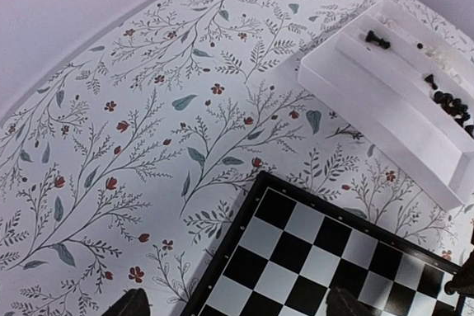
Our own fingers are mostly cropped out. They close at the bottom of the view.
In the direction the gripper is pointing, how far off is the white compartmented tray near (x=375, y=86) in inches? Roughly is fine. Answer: 12 inches
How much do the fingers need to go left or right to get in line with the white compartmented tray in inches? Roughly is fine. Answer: right by 7 inches
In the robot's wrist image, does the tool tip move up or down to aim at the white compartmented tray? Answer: up
